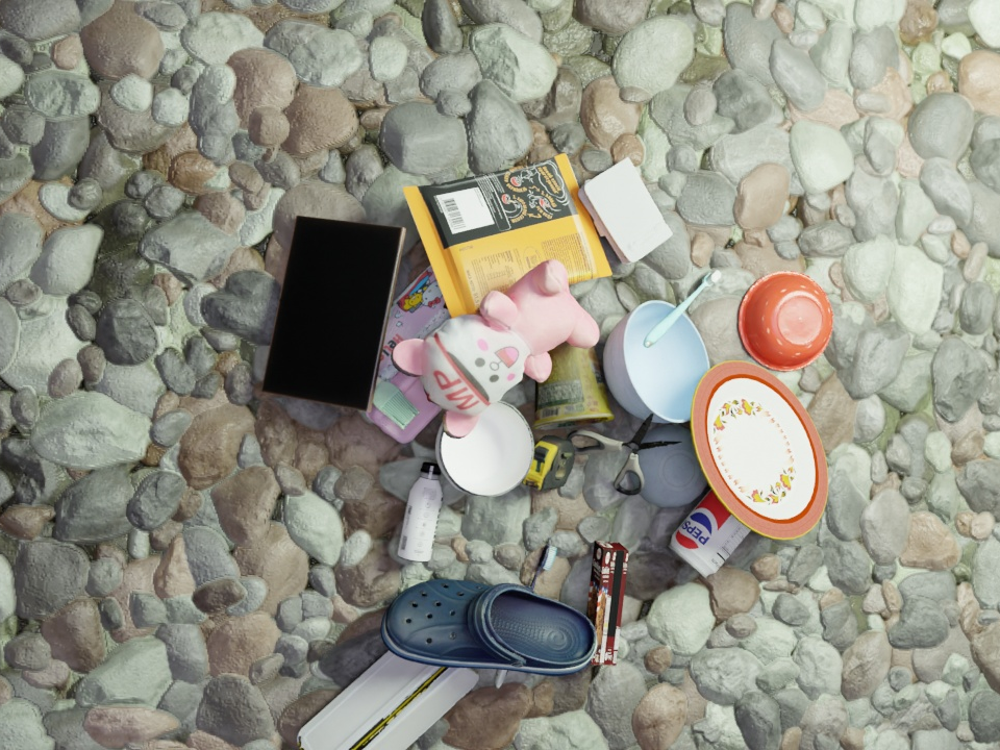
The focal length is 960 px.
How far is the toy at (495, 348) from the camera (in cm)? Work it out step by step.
Edges: (395, 367), (566, 270)
Physical size ≈ 21.7 cm
Apparent size = √((566 − 395)² + (367 − 270)²) = 197 px
Depth = focal length × physical size ÷ apparent size = 960 × 21.7 ÷ 197 = 105.7 cm
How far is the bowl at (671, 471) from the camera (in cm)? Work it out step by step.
Edges: (671, 424), (671, 508)
Physical size ≈ 10.5 cm
Apparent size = 508 − 424 = 84 px
Depth = focal length × physical size ÷ apparent size = 960 × 10.5 ÷ 84 = 120.0 cm
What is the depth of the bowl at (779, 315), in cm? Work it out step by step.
Edges: (785, 271), (785, 371)
Physical size ≈ 12.8 cm
Apparent size = 371 − 271 = 100 px
Depth = focal length × physical size ÷ apparent size = 960 × 12.8 ÷ 100 = 122.9 cm
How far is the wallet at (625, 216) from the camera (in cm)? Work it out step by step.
Edges: (602, 171), (647, 254)
Physical size ≈ 11.6 cm
Apparent size = √((647 − 602)² + (254 − 171)²) = 94 px
Depth = focal length × physical size ÷ apparent size = 960 × 11.6 ÷ 94 = 118.5 cm
